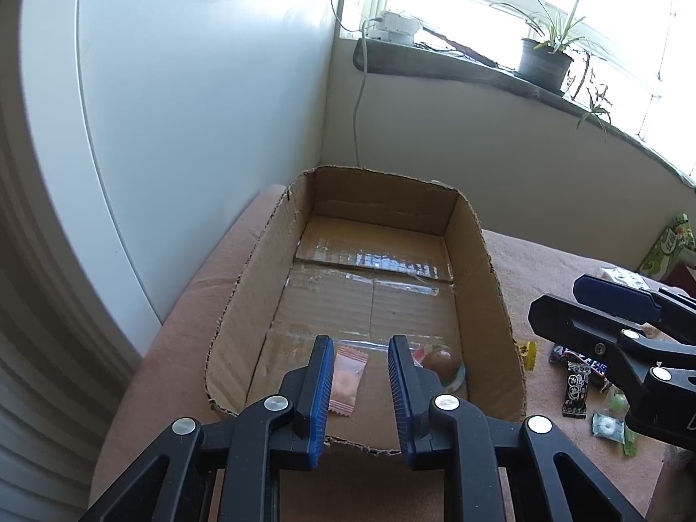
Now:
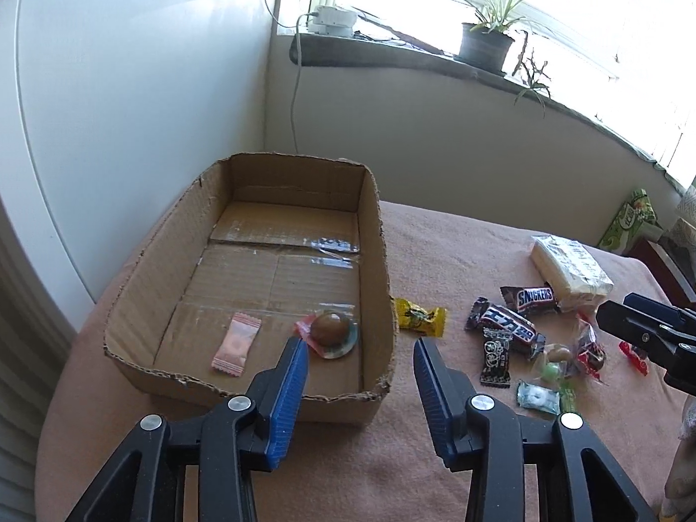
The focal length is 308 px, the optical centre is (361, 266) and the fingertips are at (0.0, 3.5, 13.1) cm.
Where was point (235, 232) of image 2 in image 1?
[323, 252]
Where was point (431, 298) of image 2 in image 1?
[519, 331]
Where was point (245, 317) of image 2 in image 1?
[350, 350]
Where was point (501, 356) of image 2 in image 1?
[582, 389]
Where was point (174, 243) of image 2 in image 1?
[267, 265]
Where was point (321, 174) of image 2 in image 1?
[412, 195]
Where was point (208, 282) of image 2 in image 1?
[299, 308]
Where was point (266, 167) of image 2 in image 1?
[353, 183]
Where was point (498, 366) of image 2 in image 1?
[578, 398]
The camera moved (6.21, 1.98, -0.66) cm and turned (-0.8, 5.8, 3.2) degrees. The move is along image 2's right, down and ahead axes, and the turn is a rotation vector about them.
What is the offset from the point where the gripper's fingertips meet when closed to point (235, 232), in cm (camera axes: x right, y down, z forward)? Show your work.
Match in image 1: (323, 252)
Lens distortion: too large to triangulate
Estimated depth ≈ 29.4 cm
Right of the camera ≈ -12.9 cm
Down from the camera ≈ -3.4 cm
Offset = (right, down, depth) - fingertips = (-12.9, -3.4, 29.4) - (0.0, 3.5, 13.1) = (-12.9, -6.9, 16.3) cm
Between the fingers? no
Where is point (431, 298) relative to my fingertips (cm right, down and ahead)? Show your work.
Match in image 1: (519, 331)
Lens distortion: too large to triangulate
Estimated depth ≈ 28.3 cm
Right of the camera ≈ 6.6 cm
Down from the camera ≈ 3.1 cm
Offset = (right, down, depth) - fingertips = (6.6, 3.1, 28.3) - (0.0, 3.5, 13.1) = (6.6, -0.4, 15.2) cm
Between the fingers? no
